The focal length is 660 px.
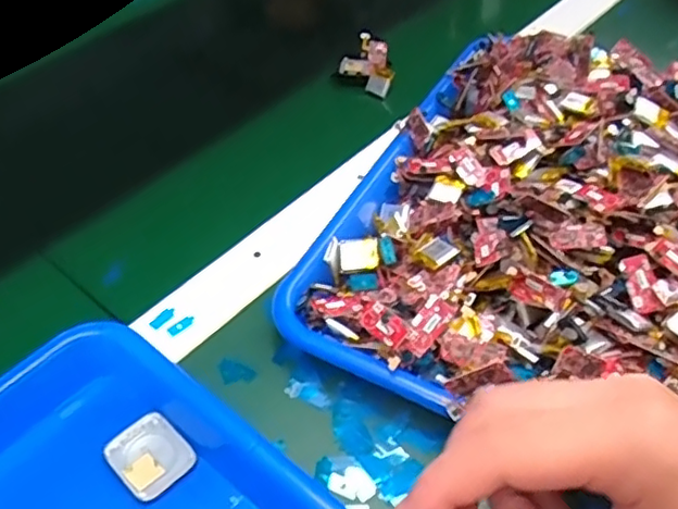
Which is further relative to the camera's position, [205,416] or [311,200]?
[311,200]

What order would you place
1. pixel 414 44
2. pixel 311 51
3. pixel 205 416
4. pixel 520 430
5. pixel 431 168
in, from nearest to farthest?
1. pixel 520 430
2. pixel 205 416
3. pixel 431 168
4. pixel 311 51
5. pixel 414 44

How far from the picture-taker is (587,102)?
0.432 m

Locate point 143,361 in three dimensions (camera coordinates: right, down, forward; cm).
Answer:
(-10.0, 5.5, 33.6)

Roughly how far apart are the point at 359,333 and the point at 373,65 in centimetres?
27.1

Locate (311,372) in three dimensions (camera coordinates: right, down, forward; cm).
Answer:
(-1.5, 6.4, 35.9)

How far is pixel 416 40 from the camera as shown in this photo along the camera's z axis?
1.434m

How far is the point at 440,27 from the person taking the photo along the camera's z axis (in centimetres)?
140.1

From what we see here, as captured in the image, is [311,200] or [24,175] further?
[24,175]

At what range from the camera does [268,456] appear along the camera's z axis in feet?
0.986

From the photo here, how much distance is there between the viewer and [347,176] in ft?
1.509

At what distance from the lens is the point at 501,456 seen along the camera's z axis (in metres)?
0.195

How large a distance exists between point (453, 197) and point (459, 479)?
226 mm

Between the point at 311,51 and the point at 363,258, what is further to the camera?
the point at 311,51

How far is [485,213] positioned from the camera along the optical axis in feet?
1.267

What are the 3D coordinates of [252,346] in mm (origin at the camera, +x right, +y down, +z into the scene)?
(-49, 52, 372)

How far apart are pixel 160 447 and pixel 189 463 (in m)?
0.019

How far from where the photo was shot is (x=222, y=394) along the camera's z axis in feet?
1.149

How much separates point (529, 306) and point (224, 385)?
0.167 m

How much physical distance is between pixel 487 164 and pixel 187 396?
0.740ft

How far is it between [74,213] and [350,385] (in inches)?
52.42

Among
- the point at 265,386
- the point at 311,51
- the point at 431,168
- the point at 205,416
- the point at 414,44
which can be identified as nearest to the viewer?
the point at 205,416

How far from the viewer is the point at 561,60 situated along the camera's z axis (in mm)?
481
